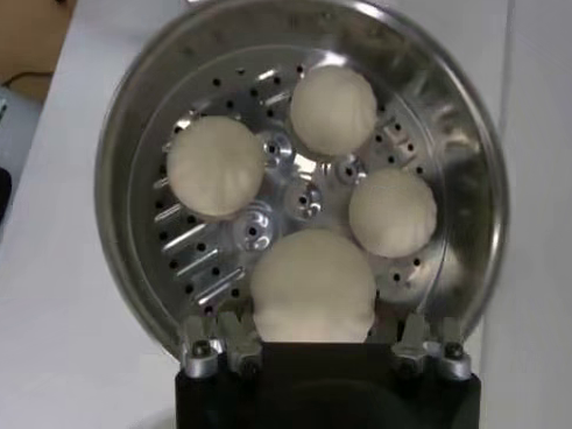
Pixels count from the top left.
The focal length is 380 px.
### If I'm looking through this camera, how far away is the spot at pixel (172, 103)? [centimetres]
32.2 centimetres

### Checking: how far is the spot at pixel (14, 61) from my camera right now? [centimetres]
111.7 centimetres

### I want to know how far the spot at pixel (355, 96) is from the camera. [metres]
0.305 metres

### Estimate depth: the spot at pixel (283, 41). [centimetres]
33.8 centimetres

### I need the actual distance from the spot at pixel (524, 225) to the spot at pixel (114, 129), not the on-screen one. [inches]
20.8 inches

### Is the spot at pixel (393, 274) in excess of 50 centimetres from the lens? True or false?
false

